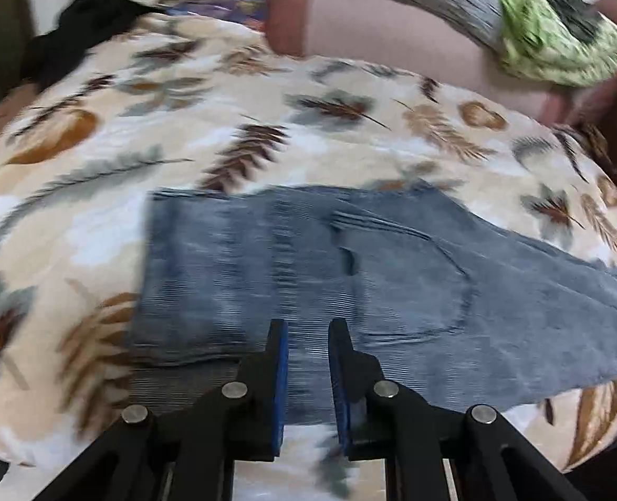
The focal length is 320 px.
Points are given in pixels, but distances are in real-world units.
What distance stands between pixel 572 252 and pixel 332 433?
1.397ft

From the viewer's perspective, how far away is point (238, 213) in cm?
25.2

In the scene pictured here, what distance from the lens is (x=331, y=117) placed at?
432 millimetres

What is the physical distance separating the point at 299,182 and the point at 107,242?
0.202 meters

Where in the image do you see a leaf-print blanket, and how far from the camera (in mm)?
(95, 179), 290 mm

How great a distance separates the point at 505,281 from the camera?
0.953ft

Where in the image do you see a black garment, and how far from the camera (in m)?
(80, 27), 0.412 m

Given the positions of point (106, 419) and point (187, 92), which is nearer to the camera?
point (106, 419)

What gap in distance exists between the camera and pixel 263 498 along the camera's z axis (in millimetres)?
168

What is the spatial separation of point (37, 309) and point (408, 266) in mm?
326

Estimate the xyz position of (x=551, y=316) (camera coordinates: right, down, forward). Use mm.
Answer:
(267, 74, 275)

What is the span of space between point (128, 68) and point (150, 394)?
53.8 centimetres

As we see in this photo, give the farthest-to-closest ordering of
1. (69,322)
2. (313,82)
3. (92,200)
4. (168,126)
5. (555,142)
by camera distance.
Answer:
(555,142)
(313,82)
(168,126)
(92,200)
(69,322)

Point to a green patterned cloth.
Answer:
(557, 32)

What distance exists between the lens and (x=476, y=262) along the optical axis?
0.298 meters

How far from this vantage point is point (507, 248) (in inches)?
12.64

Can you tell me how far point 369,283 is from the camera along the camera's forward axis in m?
0.243

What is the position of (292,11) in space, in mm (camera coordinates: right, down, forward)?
(-32, -496, 535)

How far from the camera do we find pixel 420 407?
0.070 meters

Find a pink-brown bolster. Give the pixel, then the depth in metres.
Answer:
(400,43), 0.564 metres
